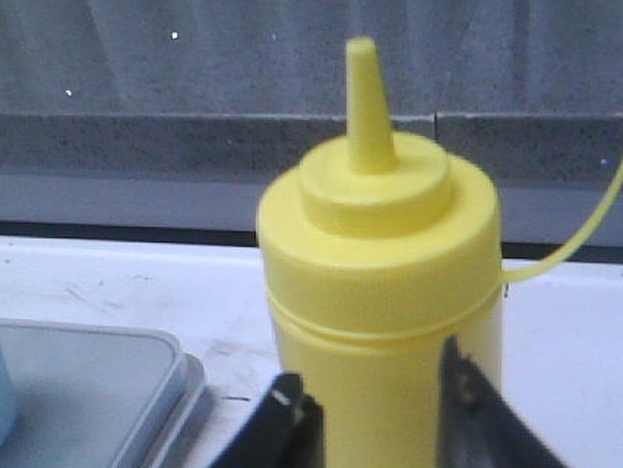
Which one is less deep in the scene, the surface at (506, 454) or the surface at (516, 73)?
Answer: the surface at (506, 454)
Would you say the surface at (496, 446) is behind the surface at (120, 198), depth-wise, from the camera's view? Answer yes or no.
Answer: no
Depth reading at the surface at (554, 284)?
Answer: roughly 402 mm
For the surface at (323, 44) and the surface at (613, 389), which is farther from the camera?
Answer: the surface at (323, 44)
